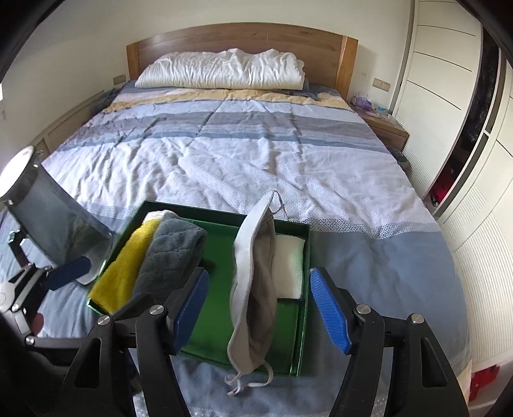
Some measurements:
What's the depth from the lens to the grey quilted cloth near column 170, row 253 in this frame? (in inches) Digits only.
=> 9.2
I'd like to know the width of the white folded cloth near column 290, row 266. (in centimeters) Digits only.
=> 4.2
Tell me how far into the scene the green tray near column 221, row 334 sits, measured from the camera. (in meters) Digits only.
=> 0.222
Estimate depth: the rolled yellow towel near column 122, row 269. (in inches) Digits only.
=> 9.0
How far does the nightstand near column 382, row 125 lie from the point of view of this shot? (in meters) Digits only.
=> 1.098
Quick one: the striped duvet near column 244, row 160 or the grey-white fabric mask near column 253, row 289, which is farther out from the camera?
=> striped duvet
